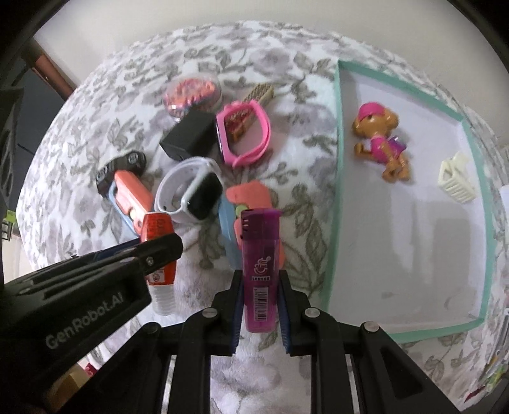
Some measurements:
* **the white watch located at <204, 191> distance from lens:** 14 cm.
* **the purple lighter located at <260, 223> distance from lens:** 9 cm.
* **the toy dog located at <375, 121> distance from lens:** 14 cm.
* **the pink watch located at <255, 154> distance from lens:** 16 cm.
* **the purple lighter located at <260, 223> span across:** 2 cm.
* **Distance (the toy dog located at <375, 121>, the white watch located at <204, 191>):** 16 cm.
